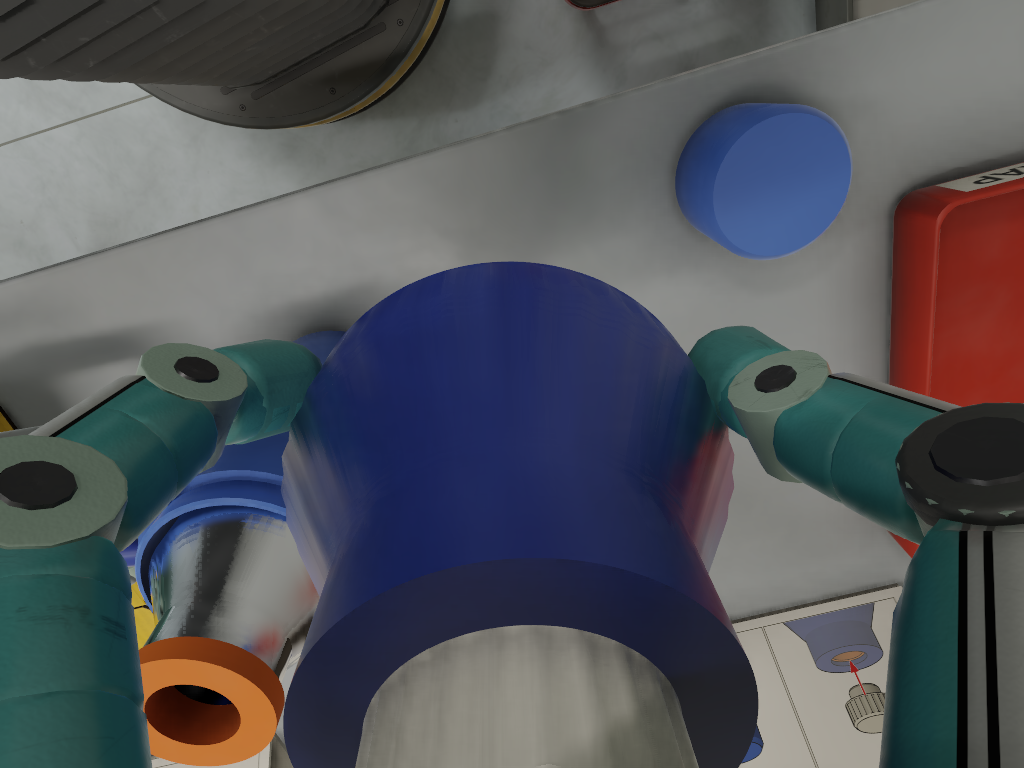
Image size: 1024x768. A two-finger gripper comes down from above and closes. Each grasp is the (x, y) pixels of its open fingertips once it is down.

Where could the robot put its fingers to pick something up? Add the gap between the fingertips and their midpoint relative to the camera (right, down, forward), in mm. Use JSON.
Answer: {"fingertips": [[716, 262], [794, 84]], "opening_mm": 90, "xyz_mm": [124, -105, 304]}

